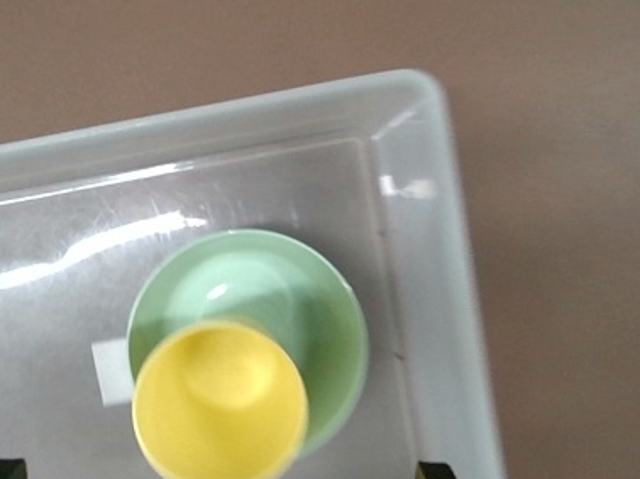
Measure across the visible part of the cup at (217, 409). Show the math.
Physical span ~ 7.9 cm
Edges: (132, 409), (307, 409)
Span in pixels = 307 - 132 = 175 px
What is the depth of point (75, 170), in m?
0.340
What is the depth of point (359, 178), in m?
0.370
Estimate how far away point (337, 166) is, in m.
0.369
